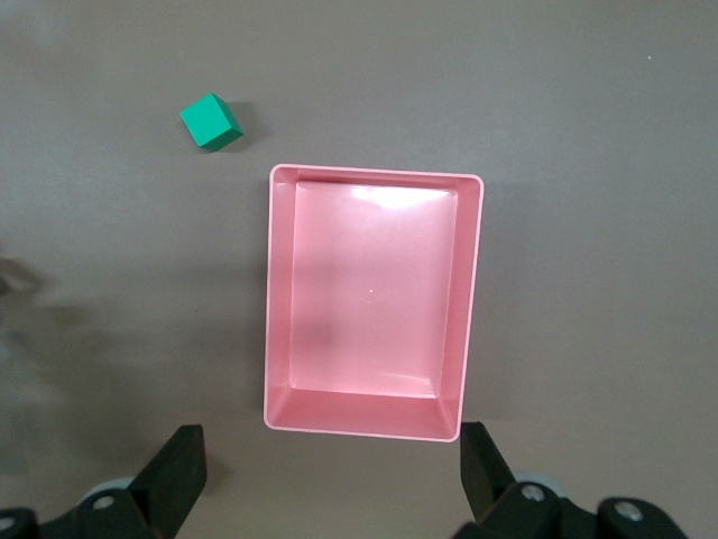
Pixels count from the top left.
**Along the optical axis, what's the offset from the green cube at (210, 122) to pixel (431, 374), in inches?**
3 inches

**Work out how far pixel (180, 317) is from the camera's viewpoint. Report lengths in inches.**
25 inches

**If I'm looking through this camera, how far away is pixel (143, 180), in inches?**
24 inches

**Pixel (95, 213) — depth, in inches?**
24 inches

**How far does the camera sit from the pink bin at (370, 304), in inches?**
24 inches

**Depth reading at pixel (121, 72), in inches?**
23 inches

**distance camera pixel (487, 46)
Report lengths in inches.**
22 inches

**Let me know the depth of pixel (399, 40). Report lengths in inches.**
22 inches

